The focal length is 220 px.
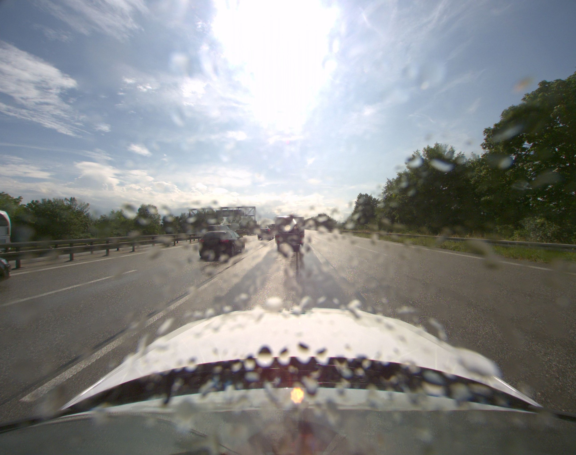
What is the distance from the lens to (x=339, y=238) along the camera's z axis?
28634mm

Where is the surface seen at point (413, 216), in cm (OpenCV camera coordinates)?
(1509, -121, 2690)

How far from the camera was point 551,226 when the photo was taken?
36.3 feet

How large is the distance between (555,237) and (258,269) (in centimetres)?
1496

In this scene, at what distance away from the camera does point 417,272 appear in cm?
695

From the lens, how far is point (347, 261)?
9413mm

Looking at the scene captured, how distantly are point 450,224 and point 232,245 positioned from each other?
757 inches

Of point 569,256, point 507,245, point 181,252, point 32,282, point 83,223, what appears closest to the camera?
point 32,282

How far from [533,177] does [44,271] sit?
27353mm

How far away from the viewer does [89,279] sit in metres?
6.58

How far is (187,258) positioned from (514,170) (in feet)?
63.5

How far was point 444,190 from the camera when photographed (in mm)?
21011

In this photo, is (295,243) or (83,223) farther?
(83,223)

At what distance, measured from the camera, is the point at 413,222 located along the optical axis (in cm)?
3080

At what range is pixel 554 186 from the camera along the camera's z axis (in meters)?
11.8

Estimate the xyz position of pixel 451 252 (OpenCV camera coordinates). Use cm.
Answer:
(930, 148, 1254)

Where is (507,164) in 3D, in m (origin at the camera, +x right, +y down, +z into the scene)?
(13.71, -3.86, 13.71)

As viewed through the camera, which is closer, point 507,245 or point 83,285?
point 83,285

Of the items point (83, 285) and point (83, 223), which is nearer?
point (83, 285)

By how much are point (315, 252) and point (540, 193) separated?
13.8 meters

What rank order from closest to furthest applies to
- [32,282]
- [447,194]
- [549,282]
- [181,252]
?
1. [549,282]
2. [32,282]
3. [181,252]
4. [447,194]

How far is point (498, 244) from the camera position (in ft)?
37.4

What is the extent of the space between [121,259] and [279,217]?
369 inches
